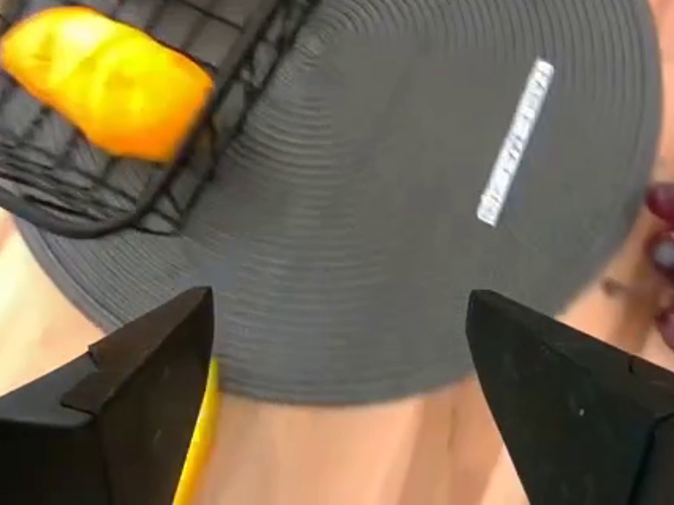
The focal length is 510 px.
Looking at this image, would you say the orange-yellow fruit at (127,87) sits more than 9.7 in from the gripper's fingertips in a direct line? Answer: No.
which way must the basket at (84,198) travel sideways to end up centred in the photo? Answer: Right.
If someone slid the basket at (84,198) over to the orange-yellow fruit at (127,87), would it travel up or down in the frame? Answer: Up.
would the gripper's fingertips end up short of the basket at (84,198) after going 3 in forward? Answer: Yes.
